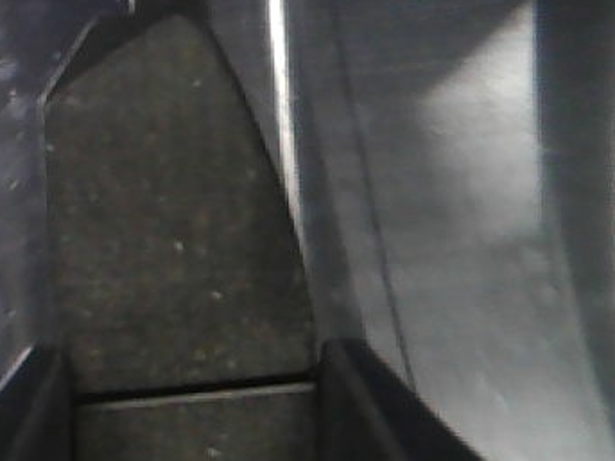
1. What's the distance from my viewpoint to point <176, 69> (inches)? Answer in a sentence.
The camera is 4.4 inches from point <176, 69>.
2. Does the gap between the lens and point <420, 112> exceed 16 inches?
Nope.
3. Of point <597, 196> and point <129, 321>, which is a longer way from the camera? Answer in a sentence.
Point <597, 196> is the more distant one.
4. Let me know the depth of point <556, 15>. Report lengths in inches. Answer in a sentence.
It's about 9.1 inches away.
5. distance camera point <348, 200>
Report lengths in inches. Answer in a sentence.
I'd estimate 8.4 inches.
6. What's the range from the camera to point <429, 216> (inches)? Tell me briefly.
8.5 inches or so.
